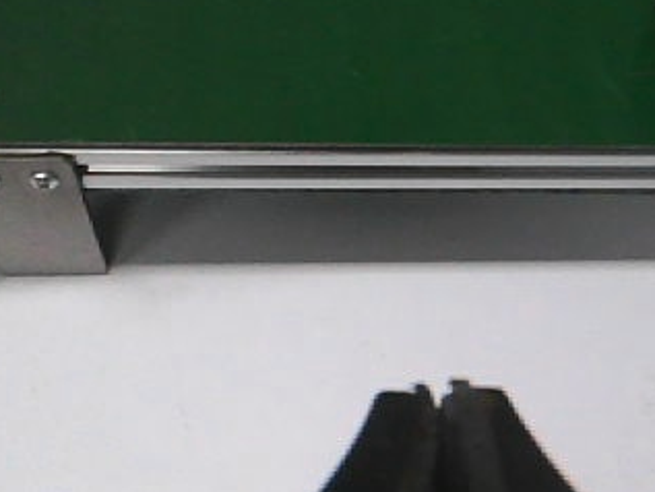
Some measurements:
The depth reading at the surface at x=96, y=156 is 29.4 centimetres.
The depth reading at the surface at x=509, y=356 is 34.0 centimetres.
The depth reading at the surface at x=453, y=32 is 31.6 centimetres.
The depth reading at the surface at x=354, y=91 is 30.4 centimetres.
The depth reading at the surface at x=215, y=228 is 36.1 centimetres.
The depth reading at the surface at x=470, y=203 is 37.0 centimetres.
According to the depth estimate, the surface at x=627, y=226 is 36.6 centimetres from the camera.
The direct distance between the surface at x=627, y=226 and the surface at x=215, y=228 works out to 15.0 centimetres.
